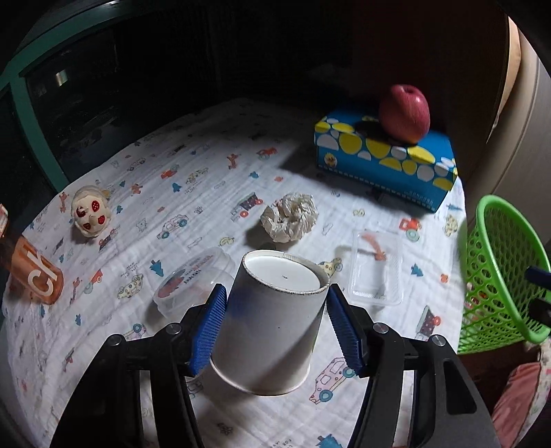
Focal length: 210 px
Suppose the red apple @ (x=405, y=114) is pushed on its left side, camera view. Does it slide toward the crumpled paper ball @ (x=291, y=217)?
Answer: No
Would pushing the red apple @ (x=405, y=114) to the right, as seen from the camera, move it toward the white paper cup @ (x=272, y=321)?
Answer: No
Does the round plastic lid container @ (x=189, y=283) come before or after the image centre in a right-to-left scan?
Answer: After
With depth measured from the camera, does `depth(the crumpled paper ball @ (x=291, y=217)) > depth(the white paper cup @ (x=272, y=321))` hold?
Answer: Yes
To bring the blue tissue box @ (x=386, y=162) to the middle of the view, should the image content be dragged right or left?
Answer: Left
Reading the photo as a north-up map, which of the red apple @ (x=405, y=114) or the crumpled paper ball @ (x=291, y=217) would you reach first when walking in from its southern edge?
Answer: The crumpled paper ball
